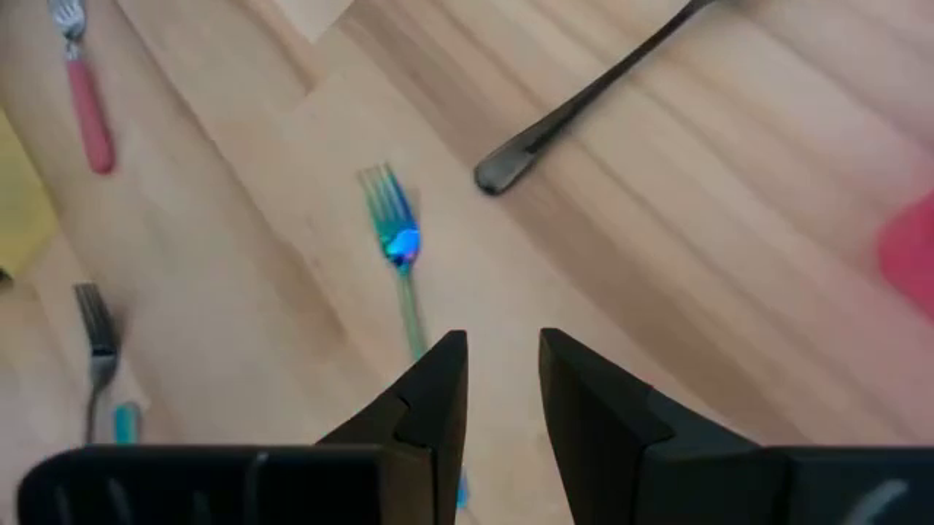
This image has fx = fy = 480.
How far would my fingertips travel in a straight line to get to the dark slim utensil near (507, 162)?
1: 28.5 cm
2: 52.0 cm
3: 94.7 cm
4: 15.6 cm
4
Move the jaws to point at the red-handled fork near (102, 155): how far each way?
1: 27.5 cm to the right, 1.0 cm up
2: 27.5 cm to the left, 1.0 cm up
2
Depth of the red-handled fork near (102, 155) from the viewer?
1: 34.4 cm
2: 16.8 cm
1
